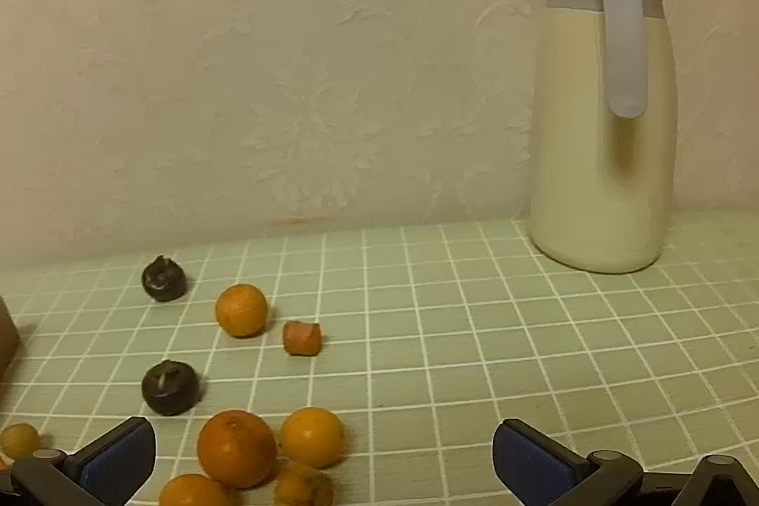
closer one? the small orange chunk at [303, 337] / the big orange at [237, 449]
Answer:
big orange
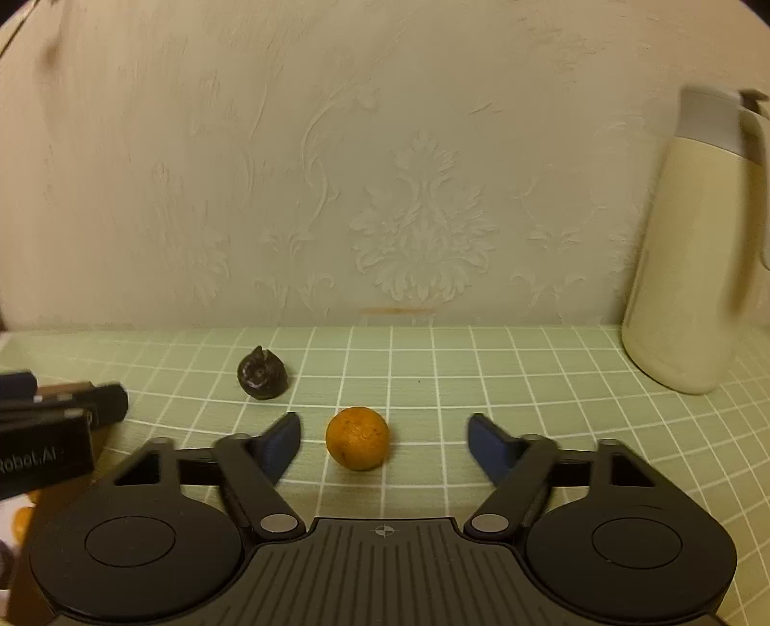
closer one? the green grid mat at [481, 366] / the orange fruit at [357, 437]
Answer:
orange fruit
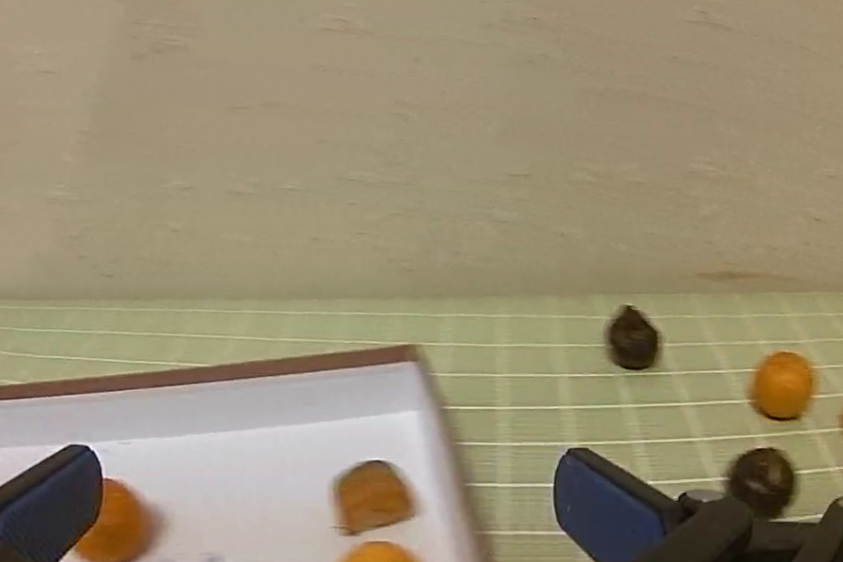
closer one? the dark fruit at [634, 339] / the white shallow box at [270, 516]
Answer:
white shallow box
